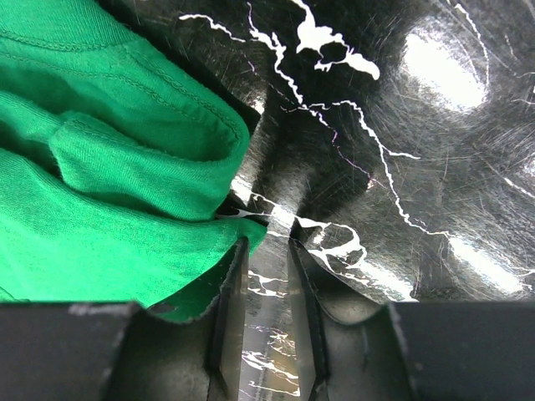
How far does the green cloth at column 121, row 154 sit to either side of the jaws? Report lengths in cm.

4.5 cm to the left.

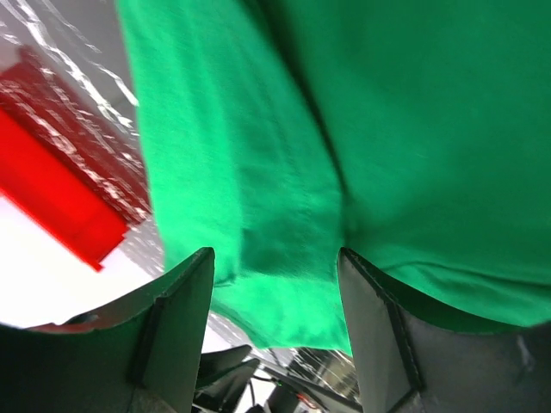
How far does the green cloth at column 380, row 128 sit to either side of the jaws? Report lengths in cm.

3.2 cm to the right.

